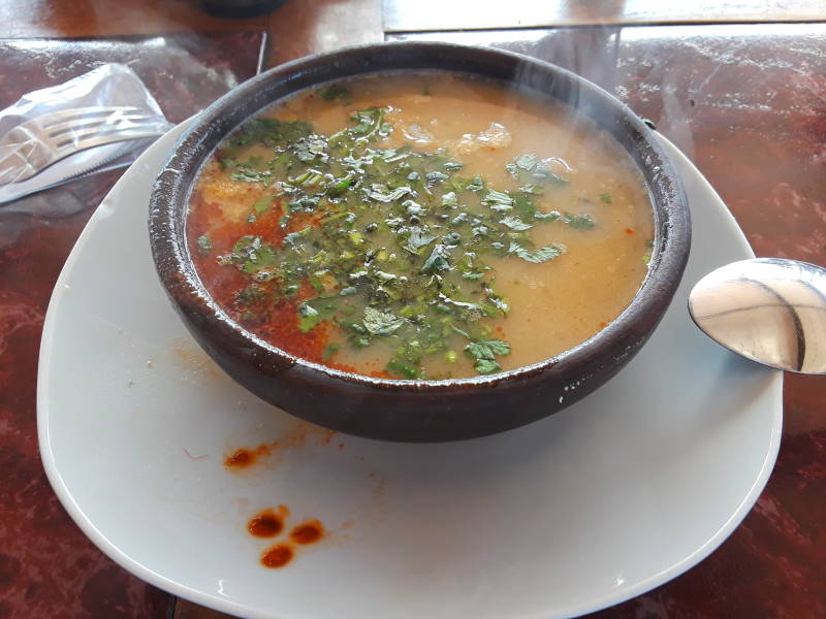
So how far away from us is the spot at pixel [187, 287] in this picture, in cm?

38.4 centimetres.

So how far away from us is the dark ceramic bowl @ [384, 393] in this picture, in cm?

35.6 centimetres.

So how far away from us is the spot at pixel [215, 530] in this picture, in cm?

37.4 centimetres.

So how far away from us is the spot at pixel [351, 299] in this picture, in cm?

40.5 centimetres.

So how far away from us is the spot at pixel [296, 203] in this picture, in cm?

44.1 centimetres.

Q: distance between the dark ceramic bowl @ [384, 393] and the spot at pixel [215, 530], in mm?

74 millimetres.

